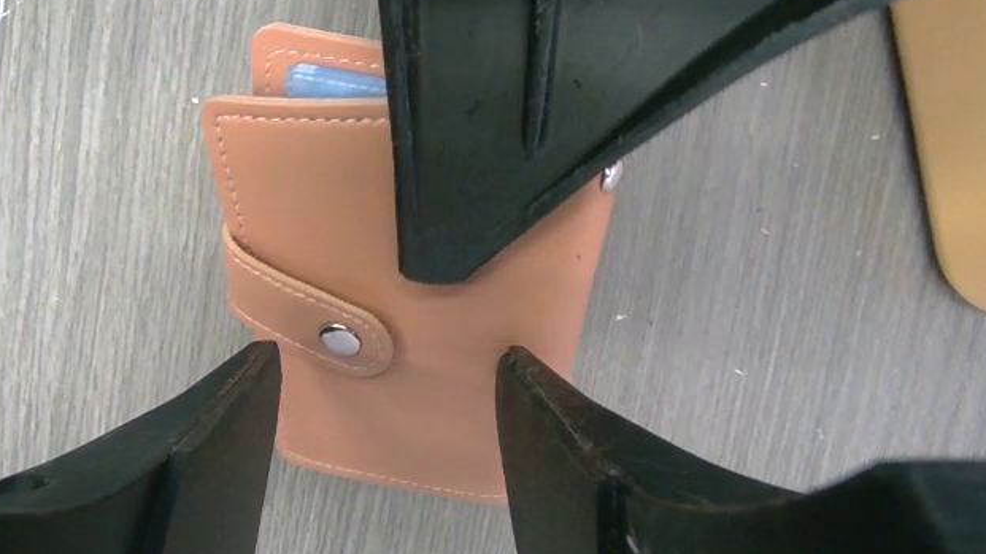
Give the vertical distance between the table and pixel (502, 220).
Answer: 10.4 centimeters
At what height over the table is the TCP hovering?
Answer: 8.0 centimeters
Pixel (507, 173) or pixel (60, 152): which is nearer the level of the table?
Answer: pixel (60, 152)
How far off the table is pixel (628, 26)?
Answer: 12.7 centimeters
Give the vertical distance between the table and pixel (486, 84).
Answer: 11.6 centimeters
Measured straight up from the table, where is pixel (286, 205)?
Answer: 8.2 centimeters
